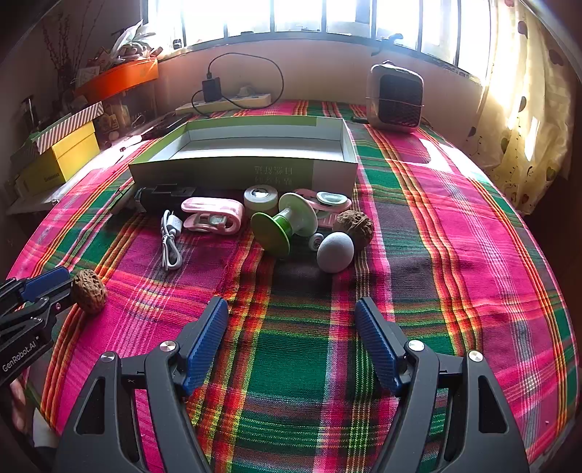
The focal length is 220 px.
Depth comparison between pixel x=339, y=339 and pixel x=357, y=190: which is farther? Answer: Pixel x=357, y=190
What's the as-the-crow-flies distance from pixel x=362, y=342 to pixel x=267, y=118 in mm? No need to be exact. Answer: 300 millimeters
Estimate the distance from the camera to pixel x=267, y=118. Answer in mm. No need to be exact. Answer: 283 millimeters
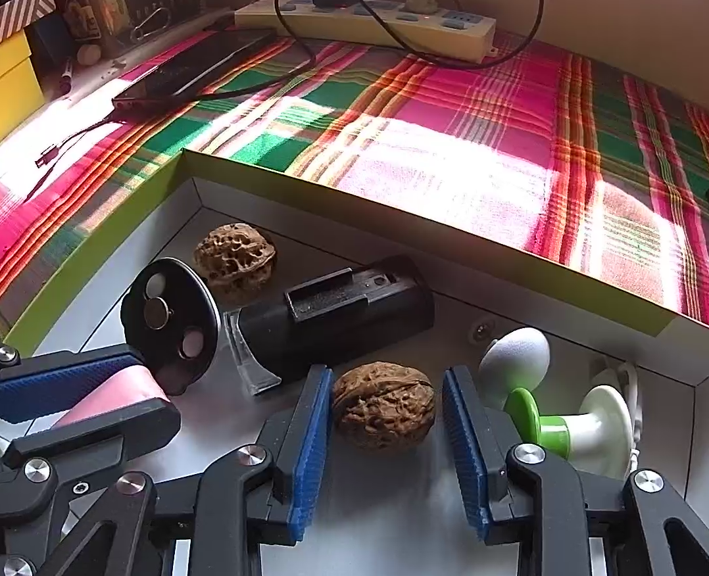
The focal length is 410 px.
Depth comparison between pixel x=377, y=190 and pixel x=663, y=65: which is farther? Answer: Pixel x=663, y=65
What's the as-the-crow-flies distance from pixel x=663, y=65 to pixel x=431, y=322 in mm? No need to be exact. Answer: 411 millimeters
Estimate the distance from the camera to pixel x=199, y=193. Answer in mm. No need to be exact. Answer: 178 millimeters
